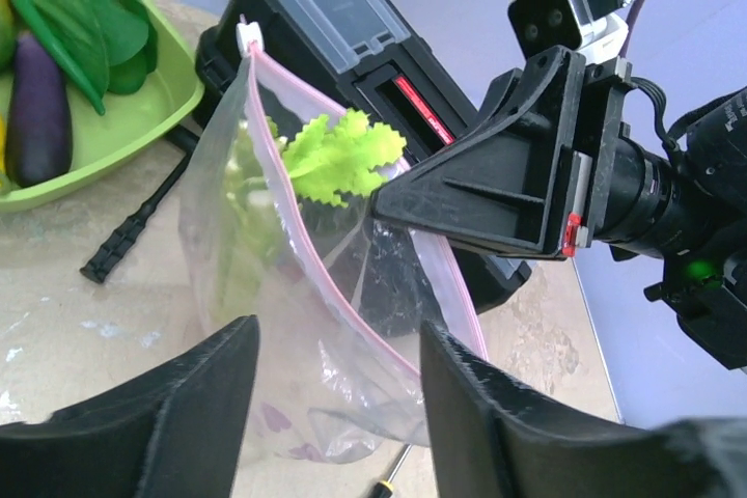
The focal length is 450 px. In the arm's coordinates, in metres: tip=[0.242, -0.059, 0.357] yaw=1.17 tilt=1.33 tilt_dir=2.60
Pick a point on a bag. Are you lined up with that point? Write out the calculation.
Bag: at (326, 384)
Where the gripper would land if lowered vertically: (157, 415)
Offset right in the picture ≈ 0.036 m
Offset up in the picture ≈ -0.005 m, ignoring height (the point only appears above the landing spot because of the viewpoint)
Picture right, in the arm's axes = (cos(yaw), sin(yaw)) = (cos(1.17), sin(1.17)) = (0.390, 0.921)
Picture up, in the arm's axes = (-sin(yaw), cos(yaw)) = (-0.921, 0.390)
Move = offset right × picture right + offset up × picture up = 0.036 × (0.390, 0.921) + (-0.005) × (-0.921, 0.390) = (0.019, 0.031) m
New position = tip + move = (0.242, -0.059) + (0.019, 0.031) = (0.261, -0.028) m
Distance to move = √(0.019² + 0.031²) = 0.036 m
Lined up (within 0.02 m)? 0.036 ≥ 0.02, so no
